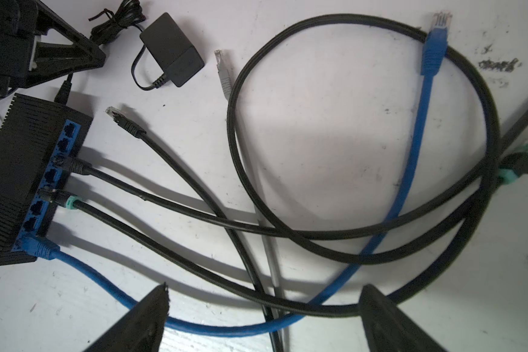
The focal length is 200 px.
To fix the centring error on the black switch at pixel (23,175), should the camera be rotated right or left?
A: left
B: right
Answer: A
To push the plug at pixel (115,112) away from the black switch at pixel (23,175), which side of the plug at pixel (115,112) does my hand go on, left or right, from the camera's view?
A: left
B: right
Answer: A
